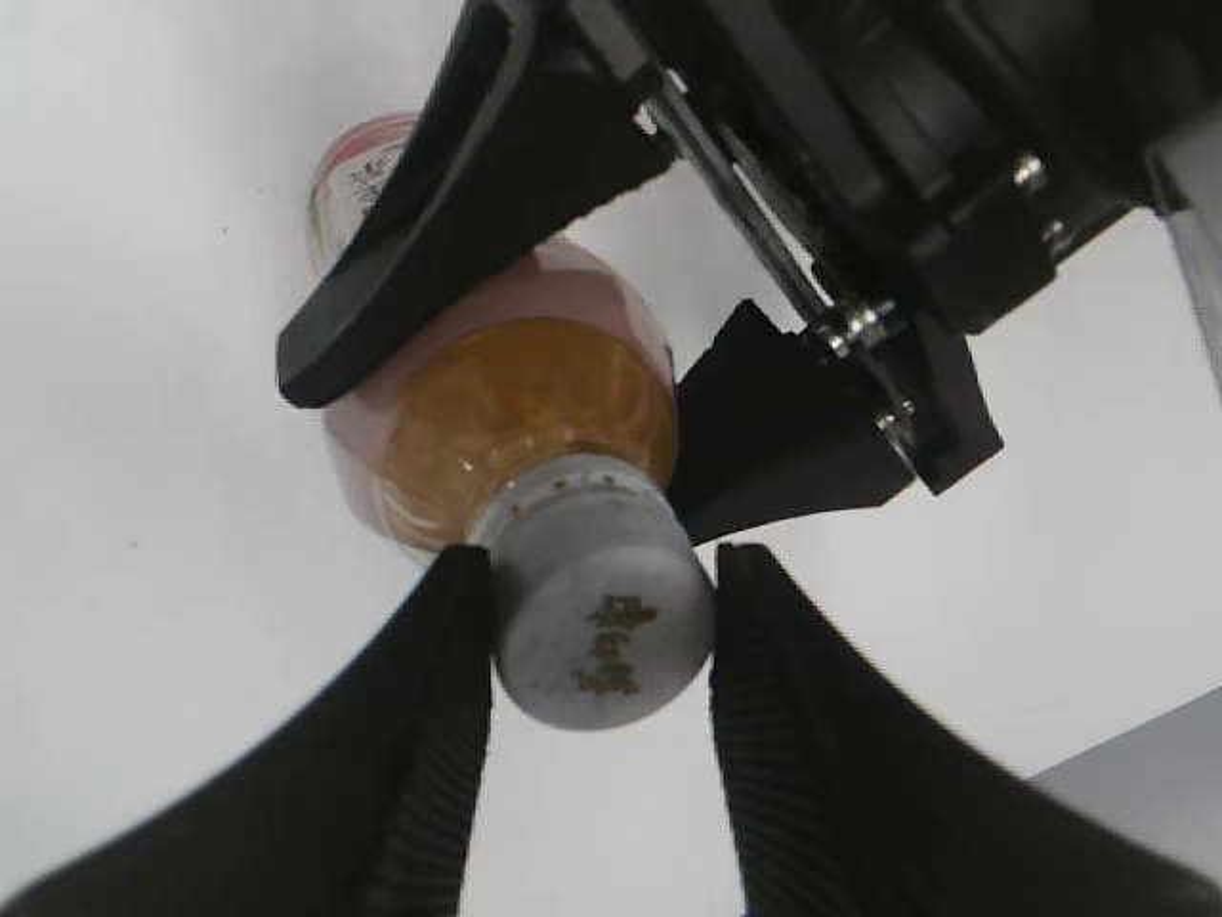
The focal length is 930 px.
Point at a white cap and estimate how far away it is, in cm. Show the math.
Position in the image: (604, 593)
Endpoints: (570, 458), (623, 722)
Span in pixels = sqrt((623 - 570)^2 + (722 - 458)^2) = 269 px
Physical span: about 3.4 cm
Depth = focal length * physical span / span in pixels = 930 * 3.4 / 269 = 11.8 cm
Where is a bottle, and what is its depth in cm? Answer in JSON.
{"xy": [516, 434], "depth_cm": 13.7}
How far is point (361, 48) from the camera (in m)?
0.27
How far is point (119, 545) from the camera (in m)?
0.31
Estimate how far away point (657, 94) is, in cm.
14.0
